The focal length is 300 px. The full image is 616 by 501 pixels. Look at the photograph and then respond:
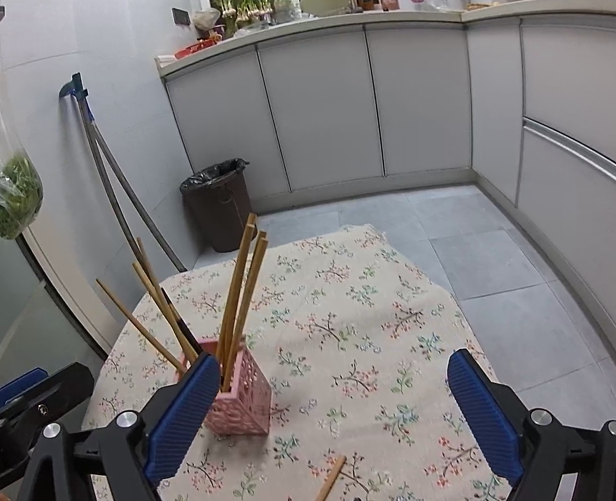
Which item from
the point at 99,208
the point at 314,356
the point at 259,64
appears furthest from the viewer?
the point at 259,64

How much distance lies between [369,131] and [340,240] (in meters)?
0.76

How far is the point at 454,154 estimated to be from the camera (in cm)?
115.8

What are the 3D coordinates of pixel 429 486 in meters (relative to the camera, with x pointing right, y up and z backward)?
(0.112, -0.224, -0.208)

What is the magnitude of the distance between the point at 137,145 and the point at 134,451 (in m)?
1.05

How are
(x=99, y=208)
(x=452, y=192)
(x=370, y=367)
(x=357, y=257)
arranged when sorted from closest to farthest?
(x=370, y=367)
(x=357, y=257)
(x=99, y=208)
(x=452, y=192)

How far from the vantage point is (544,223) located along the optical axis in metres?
0.71

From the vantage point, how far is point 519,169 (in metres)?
0.79

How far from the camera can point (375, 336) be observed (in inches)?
15.09

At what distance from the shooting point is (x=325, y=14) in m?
1.18

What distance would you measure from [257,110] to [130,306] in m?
0.84

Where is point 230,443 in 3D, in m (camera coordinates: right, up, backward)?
(-0.097, -0.223, -0.297)

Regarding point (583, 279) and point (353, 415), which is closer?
point (353, 415)

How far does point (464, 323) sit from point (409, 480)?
22.3 cm

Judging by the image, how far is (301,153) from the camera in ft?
3.95

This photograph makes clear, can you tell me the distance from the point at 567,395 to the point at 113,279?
1137 mm

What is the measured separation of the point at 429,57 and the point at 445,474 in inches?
49.19

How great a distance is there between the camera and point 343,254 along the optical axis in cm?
52.9

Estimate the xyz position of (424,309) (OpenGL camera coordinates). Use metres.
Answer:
(0.161, -0.080, -0.394)

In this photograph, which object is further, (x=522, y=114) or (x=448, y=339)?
(x=522, y=114)

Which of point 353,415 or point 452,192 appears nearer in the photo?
point 353,415

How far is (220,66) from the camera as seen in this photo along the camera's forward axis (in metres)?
1.00

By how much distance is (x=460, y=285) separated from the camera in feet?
2.53
